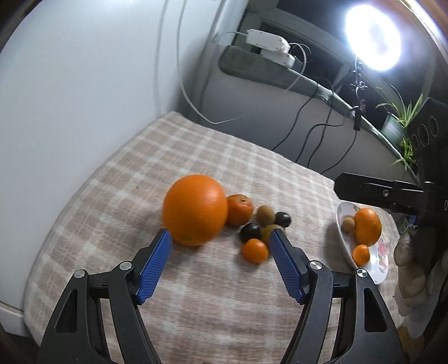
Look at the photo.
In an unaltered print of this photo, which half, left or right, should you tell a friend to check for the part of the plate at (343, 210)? right
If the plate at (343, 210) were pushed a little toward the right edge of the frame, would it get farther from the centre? yes
